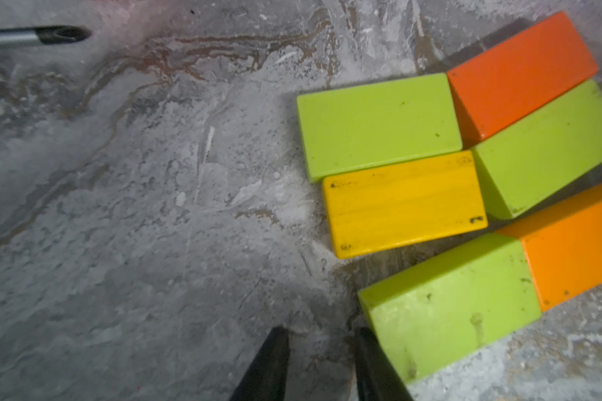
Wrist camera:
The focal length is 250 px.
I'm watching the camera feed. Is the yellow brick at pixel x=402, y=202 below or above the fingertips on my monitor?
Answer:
In the 2D image, the yellow brick at pixel x=402, y=202 is above the fingertips.
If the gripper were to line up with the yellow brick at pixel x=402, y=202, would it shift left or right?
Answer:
Right.
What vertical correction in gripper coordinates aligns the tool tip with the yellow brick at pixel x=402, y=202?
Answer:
Move the gripper 4.8 cm up.
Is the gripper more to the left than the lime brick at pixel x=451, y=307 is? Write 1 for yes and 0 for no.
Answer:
1
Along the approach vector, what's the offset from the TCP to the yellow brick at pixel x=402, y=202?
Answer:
1.7 cm along the approach axis.
